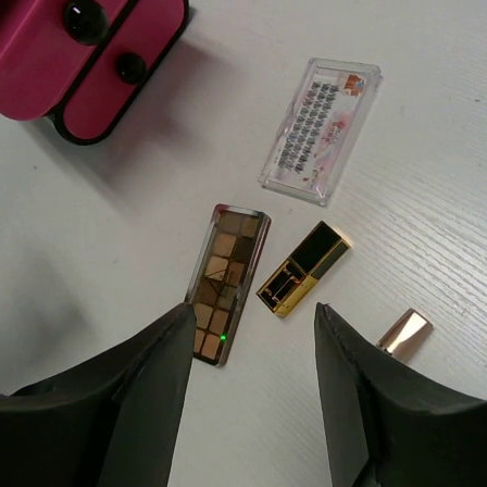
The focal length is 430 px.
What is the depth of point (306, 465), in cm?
29.9
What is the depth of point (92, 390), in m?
0.075
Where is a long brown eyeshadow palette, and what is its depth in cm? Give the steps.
Location: (222, 279)
Endpoints: (196, 358), (244, 209)
Size in the image = sqrt((244 - 196)^2 + (358 - 209)^2) = 157 px
True size: about 13.0 cm
Depth = focal length * true size / size in the image = 430 * 13.0 / 157 = 35.6 cm
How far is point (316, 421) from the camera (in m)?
0.303
